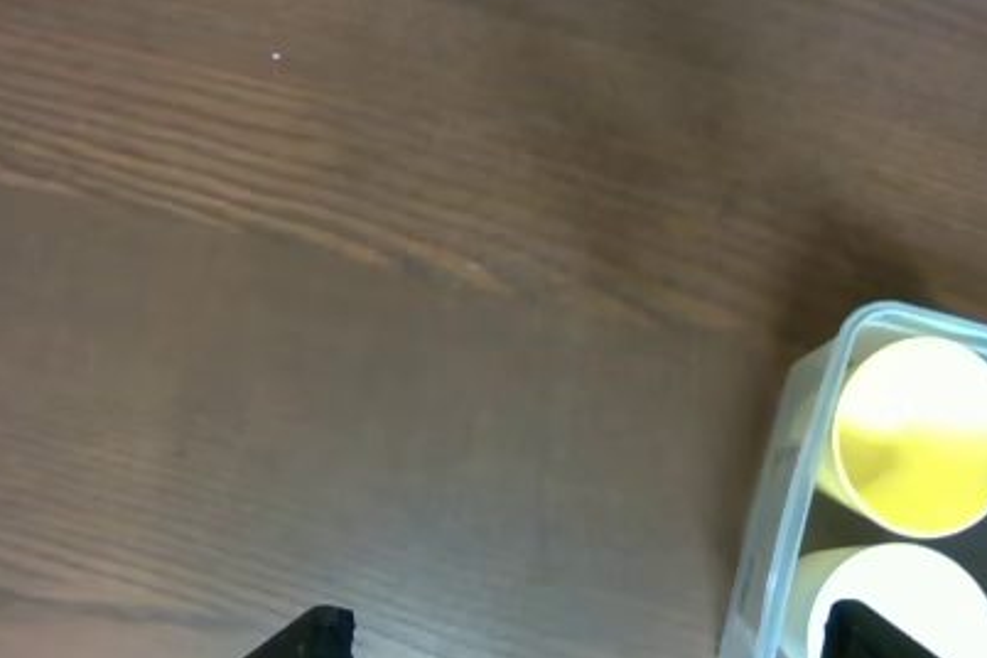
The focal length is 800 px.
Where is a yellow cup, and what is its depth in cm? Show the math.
Pixel: (921, 462)
Endpoints: (886, 526), (966, 346)
Apparent span = √((966 − 886)² + (526 − 346)²) = 197 px
Real span ≈ 7.8 cm
Depth = focal length × real span ÷ apparent span = 800 × 7.8 ÷ 197 = 31.7 cm
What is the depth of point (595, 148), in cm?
41.2
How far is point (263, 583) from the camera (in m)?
0.377
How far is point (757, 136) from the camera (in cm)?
41.8
